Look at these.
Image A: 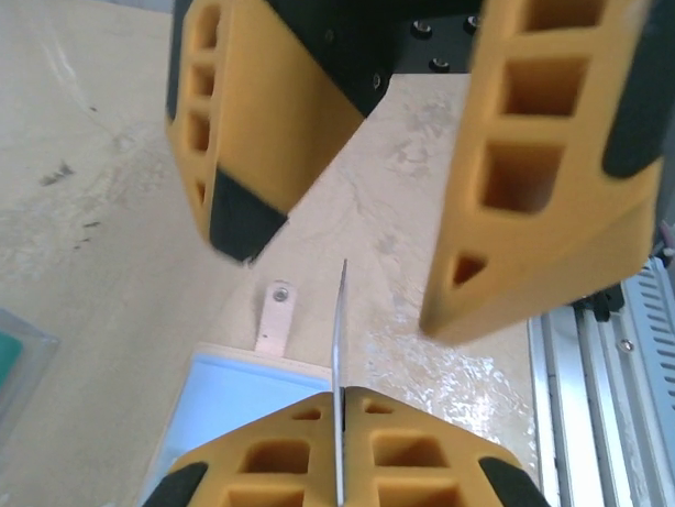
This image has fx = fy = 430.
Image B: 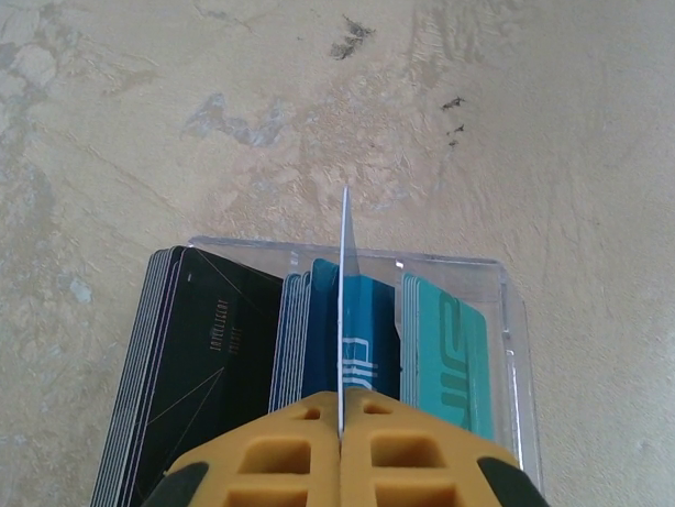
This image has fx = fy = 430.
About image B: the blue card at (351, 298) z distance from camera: 135 millimetres
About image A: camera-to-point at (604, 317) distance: 346 millimetres
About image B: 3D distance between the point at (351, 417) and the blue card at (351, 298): 60 millimetres
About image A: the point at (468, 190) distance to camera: 63 millimetres
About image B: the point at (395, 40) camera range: 243 millimetres
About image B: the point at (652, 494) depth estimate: 147 millimetres
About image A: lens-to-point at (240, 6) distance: 93 millimetres
